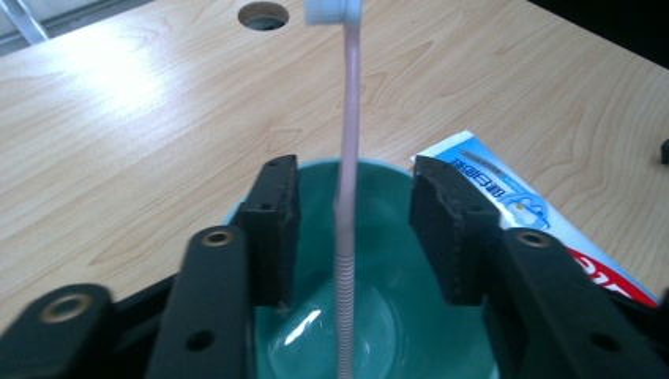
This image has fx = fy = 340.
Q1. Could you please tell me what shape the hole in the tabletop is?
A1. The hole in the tabletop is round.

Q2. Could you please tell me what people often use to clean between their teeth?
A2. Dental floss.

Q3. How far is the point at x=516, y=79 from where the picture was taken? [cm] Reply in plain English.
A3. Estimated at 30.6cm.

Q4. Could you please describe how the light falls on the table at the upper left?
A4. There is a bright, glaring reflection on the table at the upper left.

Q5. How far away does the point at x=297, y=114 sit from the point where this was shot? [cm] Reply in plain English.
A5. 26.3cm or so.

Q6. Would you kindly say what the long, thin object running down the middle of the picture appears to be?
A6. It appears to be a toothbrush with a pale pink handle.

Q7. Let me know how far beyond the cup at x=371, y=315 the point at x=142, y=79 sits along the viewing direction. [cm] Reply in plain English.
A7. 8.9cm more distance.

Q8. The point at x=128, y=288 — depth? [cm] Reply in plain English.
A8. I'd estimate 18.7cm.

